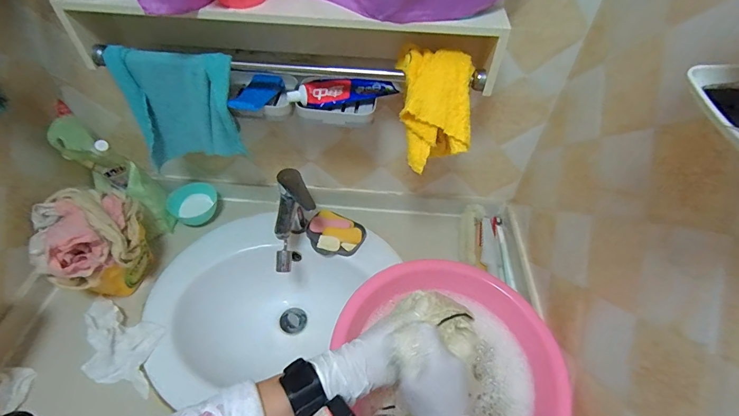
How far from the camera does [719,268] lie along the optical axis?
338 millimetres

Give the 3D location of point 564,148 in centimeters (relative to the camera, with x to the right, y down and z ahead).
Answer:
(32.3, -9.9, 63.9)

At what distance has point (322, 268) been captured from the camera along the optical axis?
2.783ft

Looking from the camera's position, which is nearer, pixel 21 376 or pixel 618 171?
pixel 618 171

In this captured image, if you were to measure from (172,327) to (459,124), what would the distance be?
0.644m

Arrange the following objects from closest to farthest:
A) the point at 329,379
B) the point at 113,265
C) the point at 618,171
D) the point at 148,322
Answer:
the point at 329,379, the point at 618,171, the point at 113,265, the point at 148,322

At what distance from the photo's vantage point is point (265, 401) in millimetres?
384

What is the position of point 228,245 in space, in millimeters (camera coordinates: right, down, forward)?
(-296, 78, 809)

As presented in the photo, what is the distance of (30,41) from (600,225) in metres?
0.924

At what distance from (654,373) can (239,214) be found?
78.0 cm

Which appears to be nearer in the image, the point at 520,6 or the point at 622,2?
the point at 622,2

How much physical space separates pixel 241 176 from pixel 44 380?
19.39 inches

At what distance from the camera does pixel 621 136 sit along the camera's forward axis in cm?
48.3

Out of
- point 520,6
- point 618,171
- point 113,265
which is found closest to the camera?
point 618,171

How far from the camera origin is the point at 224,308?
31.22 inches

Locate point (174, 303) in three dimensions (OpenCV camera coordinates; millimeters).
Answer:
(-377, 183, 743)

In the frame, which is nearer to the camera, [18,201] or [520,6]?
[520,6]

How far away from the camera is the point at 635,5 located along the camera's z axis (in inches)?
18.66

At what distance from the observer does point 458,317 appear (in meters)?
0.494

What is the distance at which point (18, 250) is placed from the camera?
25.22 inches

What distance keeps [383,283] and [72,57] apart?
65.8cm

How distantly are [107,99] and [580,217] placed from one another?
34.11 inches

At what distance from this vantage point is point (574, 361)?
0.561 m
